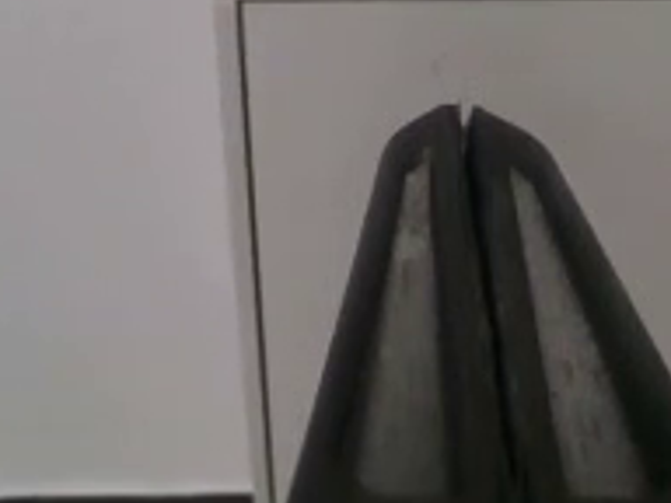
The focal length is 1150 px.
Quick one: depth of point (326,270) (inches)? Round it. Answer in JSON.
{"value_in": 21}
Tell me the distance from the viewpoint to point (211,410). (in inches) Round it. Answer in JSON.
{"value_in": 40}
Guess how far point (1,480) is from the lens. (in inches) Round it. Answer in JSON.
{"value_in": 42}
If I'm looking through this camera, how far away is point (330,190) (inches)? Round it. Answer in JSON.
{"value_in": 20}
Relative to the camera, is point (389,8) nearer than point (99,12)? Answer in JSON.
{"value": true}
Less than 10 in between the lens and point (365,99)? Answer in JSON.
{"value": false}
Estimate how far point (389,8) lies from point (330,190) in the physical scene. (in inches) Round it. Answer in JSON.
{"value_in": 4}
